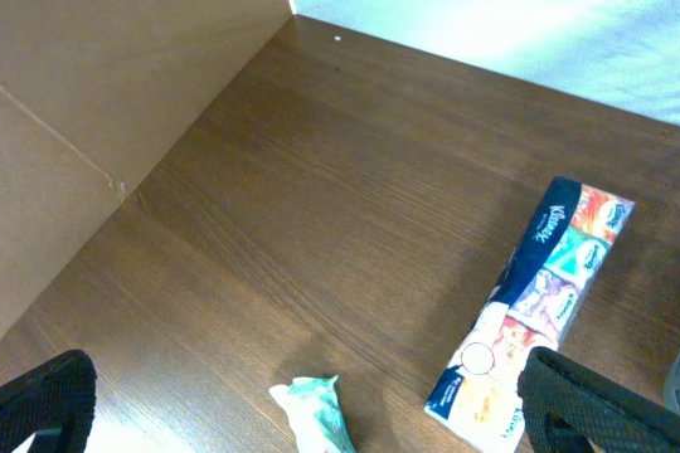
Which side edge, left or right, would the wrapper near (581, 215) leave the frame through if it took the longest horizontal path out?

left

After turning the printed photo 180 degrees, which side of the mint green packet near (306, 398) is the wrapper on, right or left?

left

